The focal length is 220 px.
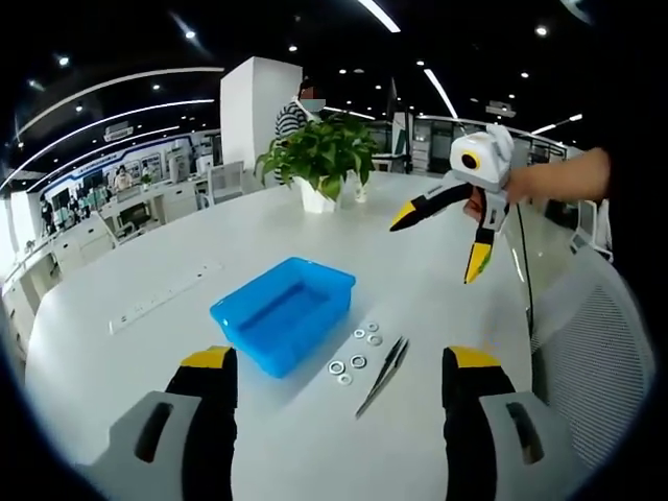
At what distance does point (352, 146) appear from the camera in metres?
0.601

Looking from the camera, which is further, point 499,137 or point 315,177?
point 315,177

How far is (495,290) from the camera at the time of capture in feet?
1.081

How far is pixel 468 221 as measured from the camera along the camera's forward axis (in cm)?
65.9

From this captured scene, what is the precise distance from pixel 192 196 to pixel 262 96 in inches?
69.89

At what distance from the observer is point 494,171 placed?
0.200 meters

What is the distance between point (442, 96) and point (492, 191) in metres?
5.657

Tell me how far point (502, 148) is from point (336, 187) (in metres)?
0.481

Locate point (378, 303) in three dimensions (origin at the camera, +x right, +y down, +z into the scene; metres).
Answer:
(0.061, 0.080, 0.330)

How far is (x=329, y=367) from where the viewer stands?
227 millimetres

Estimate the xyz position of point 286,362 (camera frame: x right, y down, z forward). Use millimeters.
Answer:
(-55, 119, 209)

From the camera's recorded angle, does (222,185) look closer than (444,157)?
Yes

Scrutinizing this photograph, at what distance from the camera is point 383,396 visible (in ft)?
0.627

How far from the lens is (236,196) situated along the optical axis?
231.3 cm

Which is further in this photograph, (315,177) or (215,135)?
(215,135)

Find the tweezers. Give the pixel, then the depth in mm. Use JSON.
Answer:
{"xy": [383, 377], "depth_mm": 212}

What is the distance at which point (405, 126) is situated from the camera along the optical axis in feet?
5.571

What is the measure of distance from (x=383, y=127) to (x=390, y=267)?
554.4cm
